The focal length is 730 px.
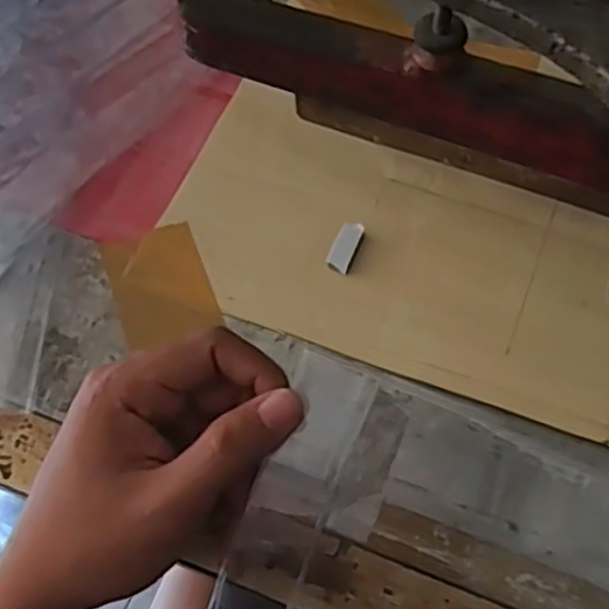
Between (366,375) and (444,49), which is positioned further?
(366,375)

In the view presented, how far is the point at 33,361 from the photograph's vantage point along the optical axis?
1.215 feet

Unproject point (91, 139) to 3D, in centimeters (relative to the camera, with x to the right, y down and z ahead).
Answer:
(-11.8, -9.2, 43.0)

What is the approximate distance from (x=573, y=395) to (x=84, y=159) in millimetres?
291

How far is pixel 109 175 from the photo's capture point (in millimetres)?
421

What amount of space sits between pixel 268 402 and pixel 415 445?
100 mm

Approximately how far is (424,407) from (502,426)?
0.038 m

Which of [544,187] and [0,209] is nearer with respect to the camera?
[544,187]

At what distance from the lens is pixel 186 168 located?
0.426 metres

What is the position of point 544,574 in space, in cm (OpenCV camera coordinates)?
(10.5, 11.9, 30.9)

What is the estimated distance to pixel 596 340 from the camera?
35.7 cm

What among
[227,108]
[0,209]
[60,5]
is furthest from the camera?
[60,5]

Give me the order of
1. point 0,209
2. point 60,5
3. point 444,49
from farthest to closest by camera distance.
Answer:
1. point 60,5
2. point 0,209
3. point 444,49

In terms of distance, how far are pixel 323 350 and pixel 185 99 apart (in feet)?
0.604

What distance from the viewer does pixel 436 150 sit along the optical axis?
37.0 centimetres

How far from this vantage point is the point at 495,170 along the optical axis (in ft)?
1.201

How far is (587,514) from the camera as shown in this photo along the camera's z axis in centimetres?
32.2

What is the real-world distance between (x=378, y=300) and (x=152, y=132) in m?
0.169

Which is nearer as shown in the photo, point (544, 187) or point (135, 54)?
point (544, 187)

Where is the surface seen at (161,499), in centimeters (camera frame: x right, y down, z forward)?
(-5.0, 6.9, 26.4)

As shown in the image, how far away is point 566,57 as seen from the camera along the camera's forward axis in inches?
10.49

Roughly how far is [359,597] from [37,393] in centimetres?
17.9

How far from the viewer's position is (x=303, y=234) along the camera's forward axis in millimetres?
397
